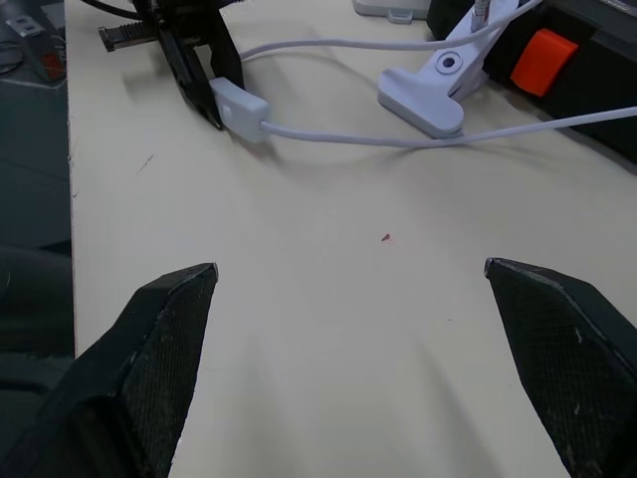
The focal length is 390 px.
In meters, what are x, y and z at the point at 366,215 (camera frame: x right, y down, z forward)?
(0.033, -0.014, 0.241)

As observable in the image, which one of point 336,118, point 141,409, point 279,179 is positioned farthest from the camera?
point 336,118

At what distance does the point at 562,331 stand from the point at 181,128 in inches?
10.01

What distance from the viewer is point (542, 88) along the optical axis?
292mm

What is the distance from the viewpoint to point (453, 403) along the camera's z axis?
0.600 ft

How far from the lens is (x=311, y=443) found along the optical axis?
0.548ft

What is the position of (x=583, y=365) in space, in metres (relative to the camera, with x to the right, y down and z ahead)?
(0.046, 0.022, 0.066)

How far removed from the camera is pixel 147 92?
284mm

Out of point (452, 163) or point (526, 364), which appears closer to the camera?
point (526, 364)

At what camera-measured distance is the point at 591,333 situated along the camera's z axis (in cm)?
6.5

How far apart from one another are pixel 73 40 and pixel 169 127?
0.133m

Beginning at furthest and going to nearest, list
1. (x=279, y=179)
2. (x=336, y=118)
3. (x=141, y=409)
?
1. (x=336, y=118)
2. (x=279, y=179)
3. (x=141, y=409)

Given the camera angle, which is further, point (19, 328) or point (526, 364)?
point (19, 328)

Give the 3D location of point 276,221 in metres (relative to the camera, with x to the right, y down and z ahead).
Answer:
(-0.022, -0.010, 0.231)

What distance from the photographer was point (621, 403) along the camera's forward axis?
0.062 m

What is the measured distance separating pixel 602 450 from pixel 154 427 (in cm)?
7.2

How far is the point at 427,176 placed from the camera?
0.266m

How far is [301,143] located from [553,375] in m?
0.224

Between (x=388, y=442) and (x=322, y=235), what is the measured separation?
0.366ft

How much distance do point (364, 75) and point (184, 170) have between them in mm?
173

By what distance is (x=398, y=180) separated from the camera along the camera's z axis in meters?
0.261

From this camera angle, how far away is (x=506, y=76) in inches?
12.22

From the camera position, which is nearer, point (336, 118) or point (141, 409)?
point (141, 409)
